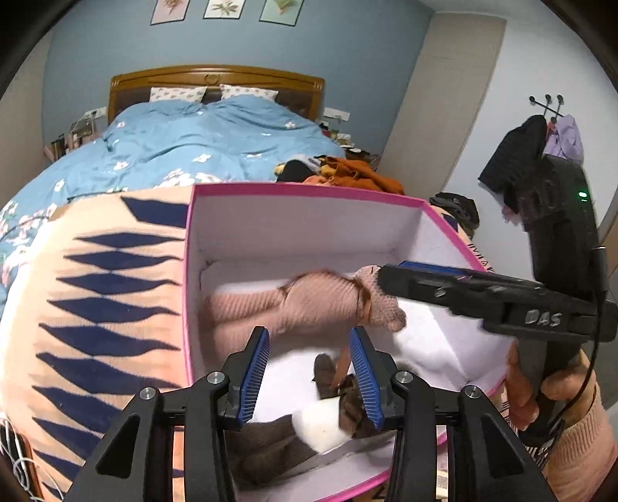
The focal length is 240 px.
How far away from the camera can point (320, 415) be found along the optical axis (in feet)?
0.485

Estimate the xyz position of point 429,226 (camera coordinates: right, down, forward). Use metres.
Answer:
(0.161, -0.063, 0.291)

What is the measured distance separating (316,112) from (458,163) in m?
1.215

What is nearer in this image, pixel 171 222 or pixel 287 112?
pixel 171 222

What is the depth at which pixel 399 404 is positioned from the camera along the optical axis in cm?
6.6

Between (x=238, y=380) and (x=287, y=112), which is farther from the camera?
(x=287, y=112)

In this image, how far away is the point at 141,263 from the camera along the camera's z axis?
23.5 cm

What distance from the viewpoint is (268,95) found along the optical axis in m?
1.372

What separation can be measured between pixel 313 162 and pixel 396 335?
0.545 metres

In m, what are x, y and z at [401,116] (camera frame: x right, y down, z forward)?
(0.877, -1.510, 1.816)

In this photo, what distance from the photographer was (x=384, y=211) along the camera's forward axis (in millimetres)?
285

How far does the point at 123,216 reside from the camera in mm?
276

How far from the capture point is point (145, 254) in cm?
24.6

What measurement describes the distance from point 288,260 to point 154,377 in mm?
202

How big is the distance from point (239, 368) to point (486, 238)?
1.749 metres

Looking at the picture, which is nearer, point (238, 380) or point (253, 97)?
point (238, 380)

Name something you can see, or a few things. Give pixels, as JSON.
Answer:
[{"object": "sky-blue quilt", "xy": [201, 143]}, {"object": "peach woven blanket", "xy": [96, 309]}]

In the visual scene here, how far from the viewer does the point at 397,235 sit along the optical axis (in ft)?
1.088
